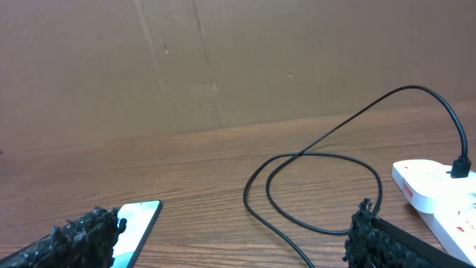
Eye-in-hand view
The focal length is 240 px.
The phone, left or right of the fingertips, and how much in centimetres? Use a full sentence.
Taken left-right from the claw, the phone is located 16.1 centimeters left.
How far does the white power strip at (440,196) sit from the gripper fingertips in centimetres? Use a full sentence.
The distance from the fingertips to the white power strip at (440,196) is 27.0 centimeters.
Advance the TCP 53 centimeters along its approach direction: would it remain short of the phone? (Y/N)
N
